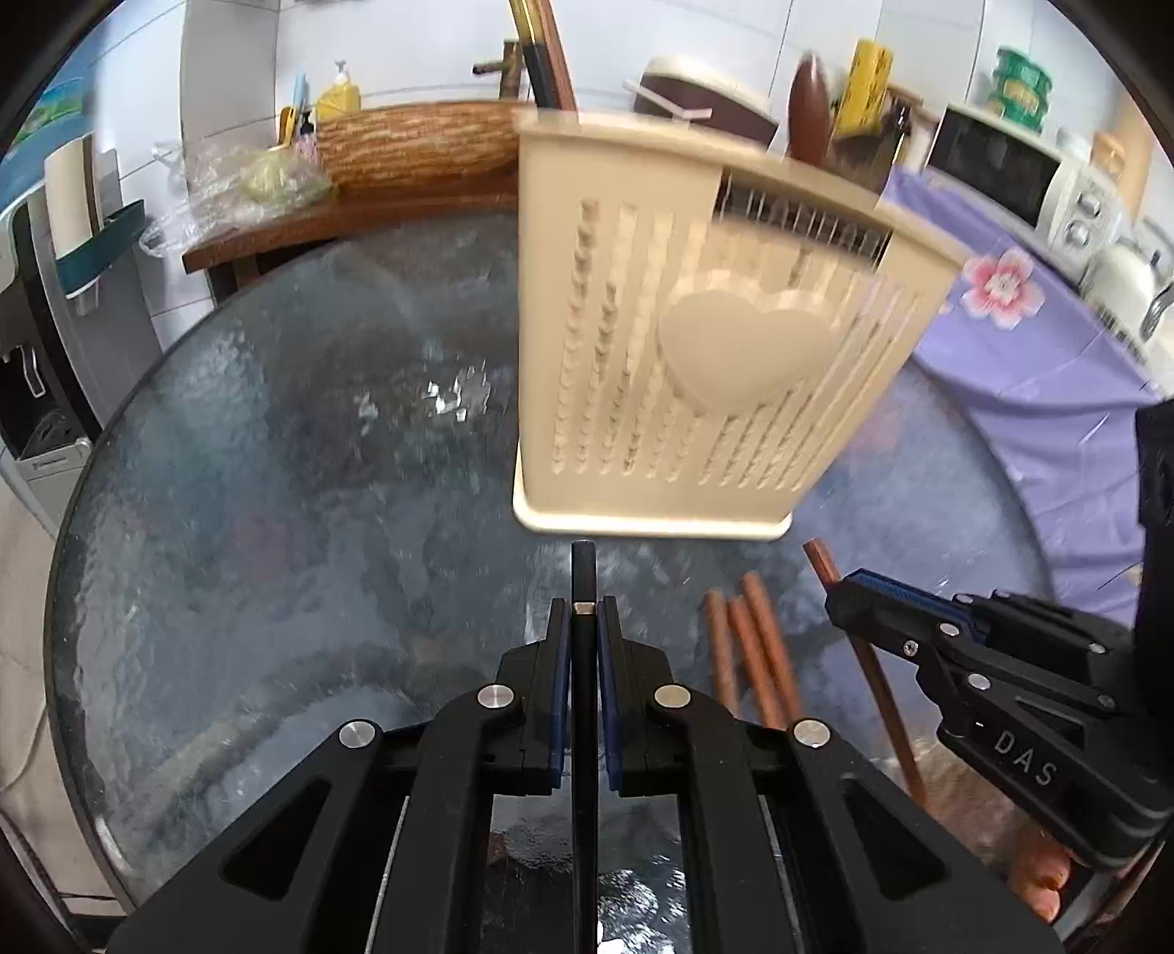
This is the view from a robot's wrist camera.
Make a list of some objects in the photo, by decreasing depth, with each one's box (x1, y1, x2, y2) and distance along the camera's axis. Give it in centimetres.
1. woven brown basket: [318, 101, 525, 189], 45.2 cm
2. beige plastic utensil holder: [514, 112, 966, 539], 11.6 cm

